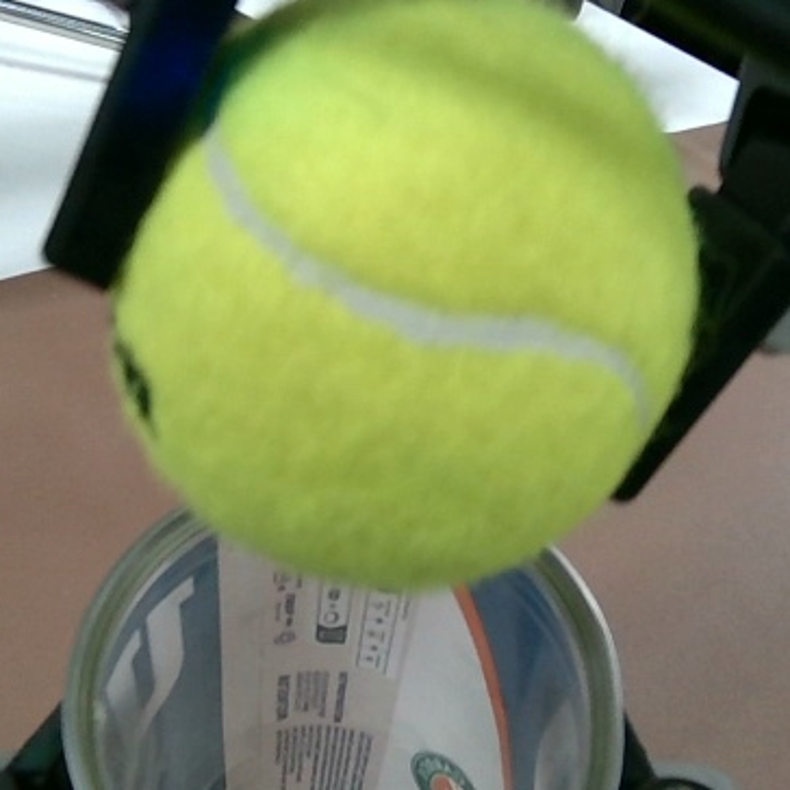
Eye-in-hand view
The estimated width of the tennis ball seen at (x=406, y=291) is 2.3 in.
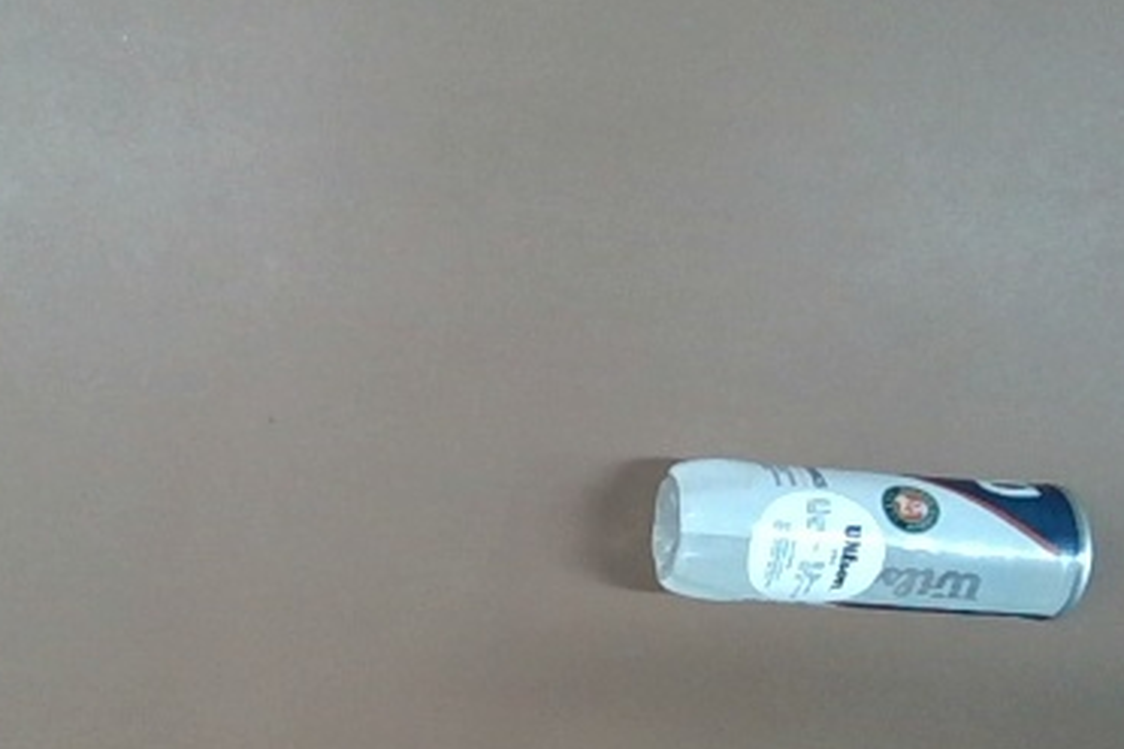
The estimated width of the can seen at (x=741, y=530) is 2.7 in.
